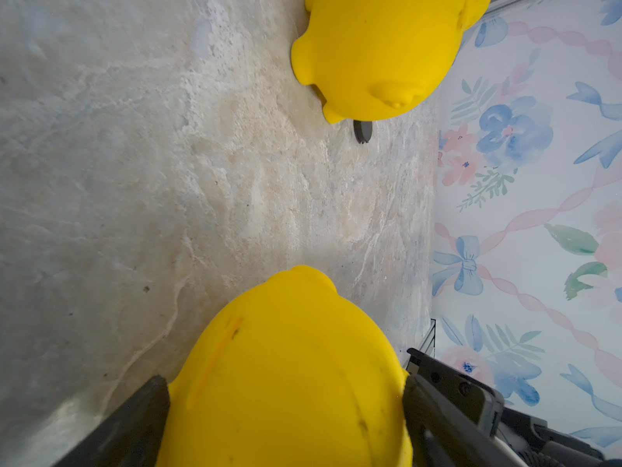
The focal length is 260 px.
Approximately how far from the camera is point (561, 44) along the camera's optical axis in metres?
0.593

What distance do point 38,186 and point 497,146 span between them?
2.614 ft

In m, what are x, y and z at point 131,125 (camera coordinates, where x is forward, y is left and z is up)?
(0.102, 0.075, 0.042)

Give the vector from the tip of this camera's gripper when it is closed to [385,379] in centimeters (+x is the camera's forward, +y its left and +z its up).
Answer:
(0.0, -3.5, 0.4)

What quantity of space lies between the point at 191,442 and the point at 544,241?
772mm

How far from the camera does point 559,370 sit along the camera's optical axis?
0.624 m

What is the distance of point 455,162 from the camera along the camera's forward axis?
70.1 centimetres

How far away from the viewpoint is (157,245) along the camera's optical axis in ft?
0.367

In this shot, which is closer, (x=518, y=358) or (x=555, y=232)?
(x=555, y=232)

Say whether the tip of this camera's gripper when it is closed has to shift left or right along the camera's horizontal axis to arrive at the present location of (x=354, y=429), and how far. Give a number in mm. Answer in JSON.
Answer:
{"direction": "right", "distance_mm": 22}

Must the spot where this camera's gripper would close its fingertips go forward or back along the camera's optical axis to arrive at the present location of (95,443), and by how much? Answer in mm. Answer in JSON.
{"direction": "back", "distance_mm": 35}

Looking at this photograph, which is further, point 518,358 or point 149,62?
point 518,358

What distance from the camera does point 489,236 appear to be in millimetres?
673

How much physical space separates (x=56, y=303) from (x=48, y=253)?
0.66 inches

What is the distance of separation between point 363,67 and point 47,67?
15.3 centimetres

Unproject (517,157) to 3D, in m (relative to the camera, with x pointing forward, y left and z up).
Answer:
(0.639, -0.459, 0.160)

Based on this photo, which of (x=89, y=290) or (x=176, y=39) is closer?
(x=89, y=290)

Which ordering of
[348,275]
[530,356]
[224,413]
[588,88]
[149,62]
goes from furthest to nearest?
[530,356]
[588,88]
[348,275]
[149,62]
[224,413]

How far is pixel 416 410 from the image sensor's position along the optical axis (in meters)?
0.086

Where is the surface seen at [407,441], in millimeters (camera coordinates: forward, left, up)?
(90, -32, -65)

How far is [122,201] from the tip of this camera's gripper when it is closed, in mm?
94

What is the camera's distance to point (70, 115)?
85 mm

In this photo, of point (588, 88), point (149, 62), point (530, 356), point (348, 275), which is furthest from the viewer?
point (530, 356)

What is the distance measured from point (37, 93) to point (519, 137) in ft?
2.623

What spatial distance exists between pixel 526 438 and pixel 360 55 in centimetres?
31.4

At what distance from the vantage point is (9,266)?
0.241ft

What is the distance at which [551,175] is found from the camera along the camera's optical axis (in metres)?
0.612
